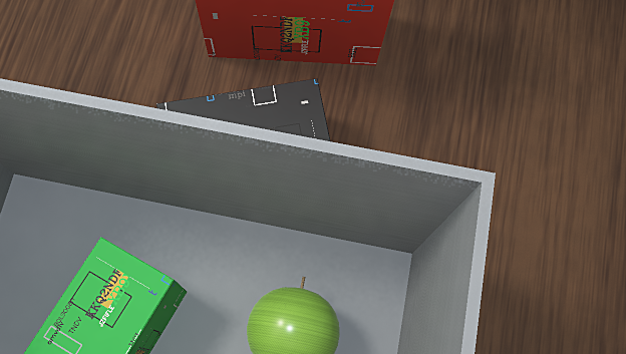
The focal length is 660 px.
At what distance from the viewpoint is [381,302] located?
574 mm

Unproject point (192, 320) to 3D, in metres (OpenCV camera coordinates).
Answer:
(-0.103, 0.122, 0.562)

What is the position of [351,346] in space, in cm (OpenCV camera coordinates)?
(3.2, 14.3, 56.2)

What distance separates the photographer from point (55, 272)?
1.868ft

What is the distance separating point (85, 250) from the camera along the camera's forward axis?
57.6 centimetres

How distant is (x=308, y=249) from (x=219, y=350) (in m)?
0.12

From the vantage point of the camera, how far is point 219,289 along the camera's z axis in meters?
0.57

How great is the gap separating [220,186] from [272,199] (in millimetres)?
41

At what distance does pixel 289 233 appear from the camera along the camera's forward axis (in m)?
0.59

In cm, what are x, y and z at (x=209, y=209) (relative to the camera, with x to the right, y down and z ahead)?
(-9.1, 2.8, 57.6)

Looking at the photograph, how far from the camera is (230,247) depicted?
1.911 ft

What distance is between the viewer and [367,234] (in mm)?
551

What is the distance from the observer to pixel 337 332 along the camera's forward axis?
51.5cm

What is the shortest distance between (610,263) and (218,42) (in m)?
0.40

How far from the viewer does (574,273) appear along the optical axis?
591 mm
